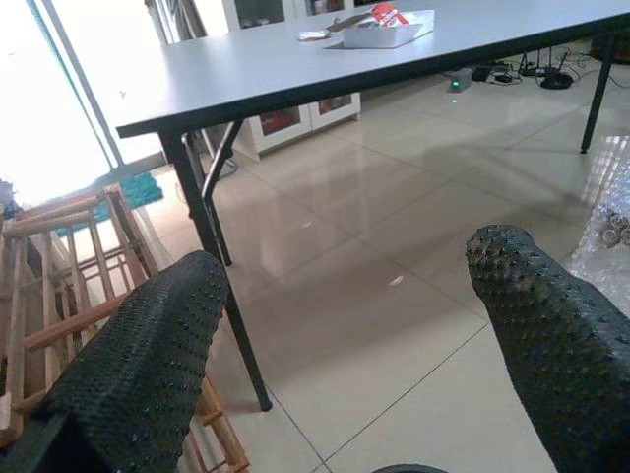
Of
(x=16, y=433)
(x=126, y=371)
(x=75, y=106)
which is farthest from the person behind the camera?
(x=75, y=106)

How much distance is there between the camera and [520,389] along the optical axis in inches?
3.05

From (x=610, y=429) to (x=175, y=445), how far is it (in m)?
0.068

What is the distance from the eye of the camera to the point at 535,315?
72mm

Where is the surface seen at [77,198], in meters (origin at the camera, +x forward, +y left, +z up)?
(0.852, 0.517, 0.082)

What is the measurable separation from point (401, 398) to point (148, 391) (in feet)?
3.043

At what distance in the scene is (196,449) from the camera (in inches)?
33.14

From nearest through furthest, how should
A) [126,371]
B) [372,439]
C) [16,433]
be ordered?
[126,371], [16,433], [372,439]

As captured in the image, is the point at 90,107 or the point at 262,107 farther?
the point at 90,107

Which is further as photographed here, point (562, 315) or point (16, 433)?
point (16, 433)

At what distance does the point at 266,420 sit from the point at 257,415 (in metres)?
0.025

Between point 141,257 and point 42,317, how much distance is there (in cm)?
17.3

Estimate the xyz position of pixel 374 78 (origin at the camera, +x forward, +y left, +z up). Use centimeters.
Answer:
(54.4, -7.7, 21.6)

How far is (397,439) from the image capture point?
82.7 cm

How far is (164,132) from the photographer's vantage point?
52.4 cm

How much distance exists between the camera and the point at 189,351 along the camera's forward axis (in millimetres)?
76

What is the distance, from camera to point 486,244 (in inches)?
3.58

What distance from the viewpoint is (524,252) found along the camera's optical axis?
0.080m

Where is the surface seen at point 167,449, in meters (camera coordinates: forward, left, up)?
(0.066, 0.025, -0.035)

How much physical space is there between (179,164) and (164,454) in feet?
1.789

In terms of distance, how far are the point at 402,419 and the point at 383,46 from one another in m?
0.735

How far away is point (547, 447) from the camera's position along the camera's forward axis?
0.070 m
